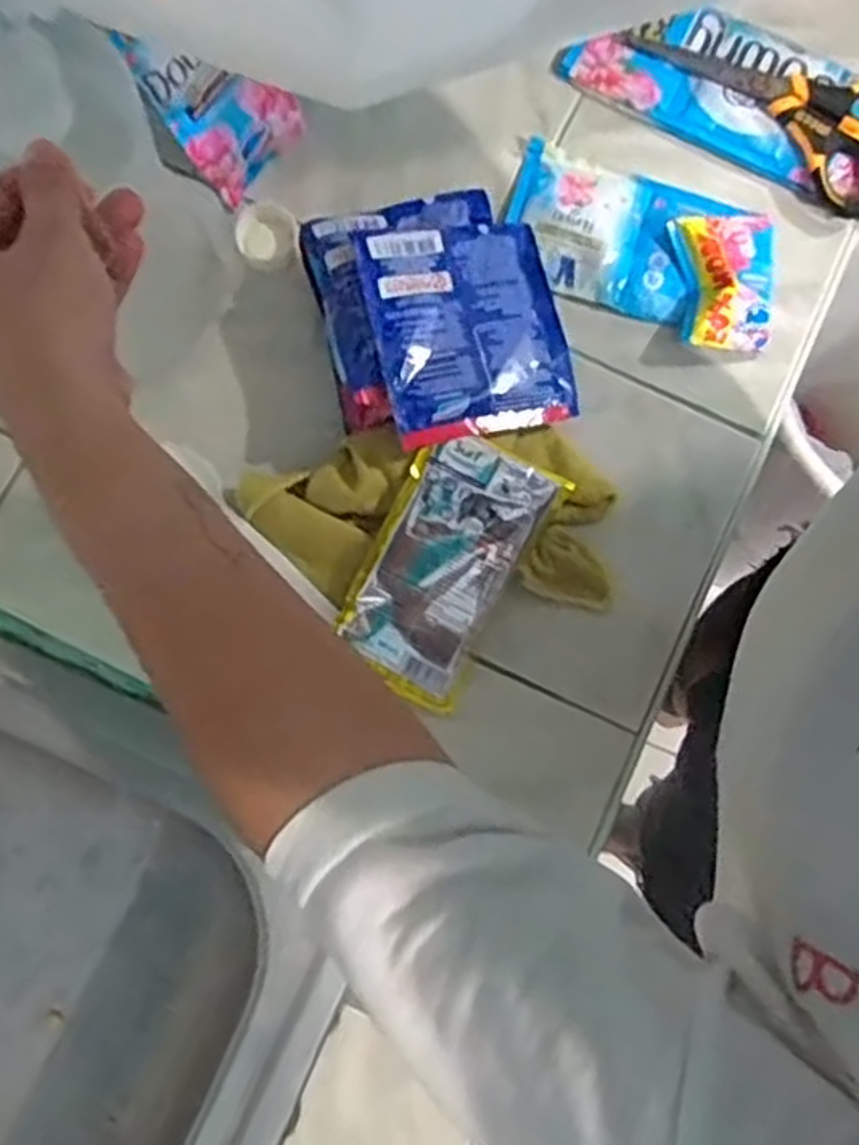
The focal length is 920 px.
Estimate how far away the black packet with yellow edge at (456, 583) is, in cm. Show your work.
Edge pixels: (517, 458), (393, 691)
Physical size ≈ 15.1 cm
Apparent size = √((517 − 393)² + (691 − 458)²) = 264 px
Depth = focal length × physical size ÷ apparent size = 920 × 15.1 ÷ 264 = 52.6 cm
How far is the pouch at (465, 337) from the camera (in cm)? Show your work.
Edge pixels: (446, 228), (488, 434)
Physical size ≈ 12.1 cm
Apparent size = √((488 − 446)² + (434 − 228)²) = 210 px
Depth = focal length × physical size ÷ apparent size = 920 × 12.1 ÷ 210 = 53.0 cm
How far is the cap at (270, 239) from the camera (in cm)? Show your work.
Edge pixels: (266, 201), (266, 270)
Physical size ≈ 4.2 cm
Apparent size = 270 − 201 = 69 px
Depth = focal length × physical size ÷ apparent size = 920 × 4.2 ÷ 69 = 56.0 cm
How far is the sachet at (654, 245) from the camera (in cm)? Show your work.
Edge pixels: (503, 203), (774, 296)
Physical size ≈ 17.8 cm
Apparent size = √((774 − 503)² + (296 − 203)²) = 287 px
Depth = focal length × physical size ÷ apparent size = 920 × 17.8 ÷ 287 = 57.1 cm
